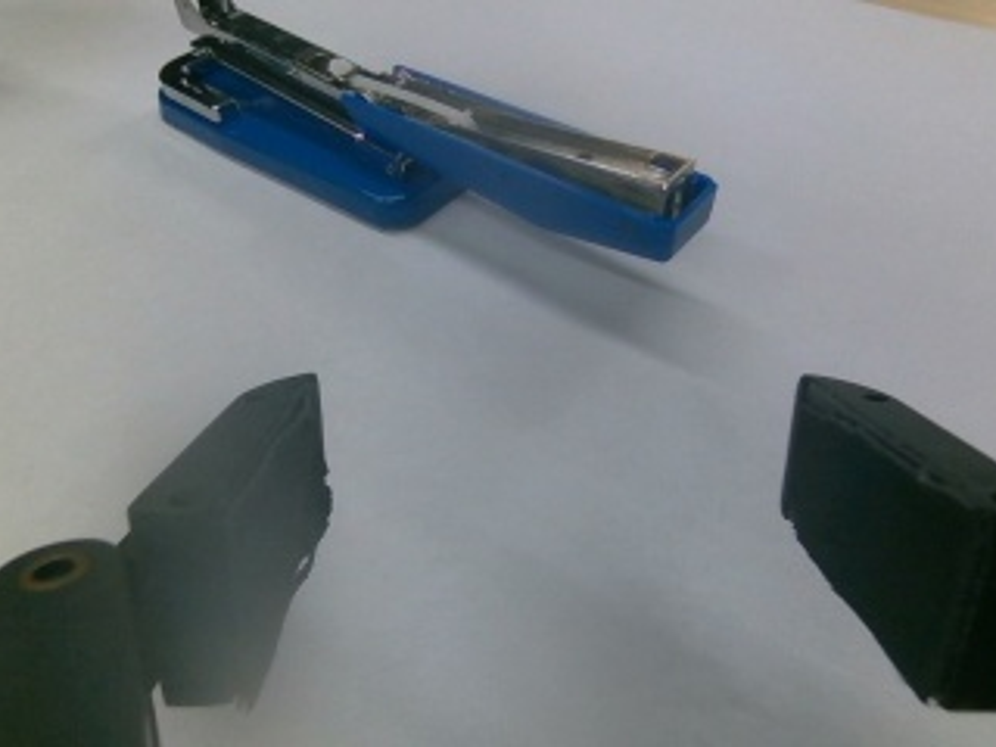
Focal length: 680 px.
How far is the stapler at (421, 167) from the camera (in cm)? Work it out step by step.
Physical span ≈ 4.4 cm
Edge pixels: (401, 228), (450, 86)
Apparent span = sqrt((450 - 401)^2 + (228 - 86)^2) = 150 px
Depth = focal length * physical span / apparent span = 680 * 4.4 / 150 = 19.9 cm
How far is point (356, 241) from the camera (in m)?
0.21
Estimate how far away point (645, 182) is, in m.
0.16
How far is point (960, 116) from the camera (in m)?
0.24
